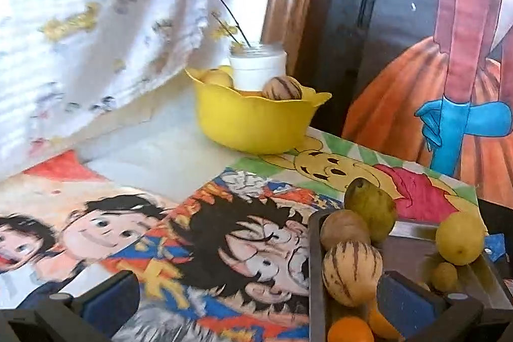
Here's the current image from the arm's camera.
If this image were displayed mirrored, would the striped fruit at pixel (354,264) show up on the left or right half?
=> left
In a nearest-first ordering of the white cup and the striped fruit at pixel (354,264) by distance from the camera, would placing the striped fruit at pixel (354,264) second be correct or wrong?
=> wrong
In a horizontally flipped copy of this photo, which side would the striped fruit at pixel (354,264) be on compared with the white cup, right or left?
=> left
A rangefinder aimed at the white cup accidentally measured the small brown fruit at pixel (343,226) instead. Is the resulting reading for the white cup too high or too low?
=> too low
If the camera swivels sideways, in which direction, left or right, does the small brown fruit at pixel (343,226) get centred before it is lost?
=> right
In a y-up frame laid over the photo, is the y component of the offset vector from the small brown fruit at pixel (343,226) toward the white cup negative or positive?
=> positive
